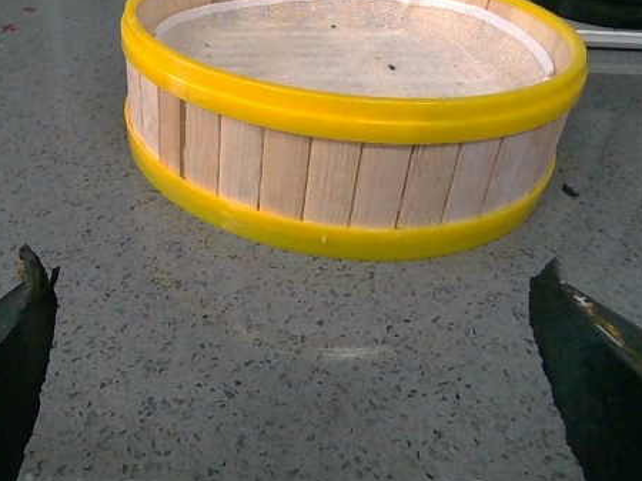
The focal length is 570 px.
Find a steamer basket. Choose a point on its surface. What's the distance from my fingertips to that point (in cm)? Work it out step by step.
Where the fingertips would meet: pixel (286, 294), depth ≈ 10.2 cm
Steamer basket: pixel (324, 173), depth ≈ 20.7 cm
Ahead = object depth - fingertip depth = 20.7 - 10.2 = 10.5 cm
Right of the fingertips ≈ 2.3 cm
Down from the fingertips ≈ -2.2 cm
Total distance = √(ahead² + right² + down²) = √(10.5² + 2.3² + (-2.2)²) = 11.0 cm
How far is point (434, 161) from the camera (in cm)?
20.1
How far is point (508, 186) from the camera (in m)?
0.223
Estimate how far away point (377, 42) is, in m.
0.356
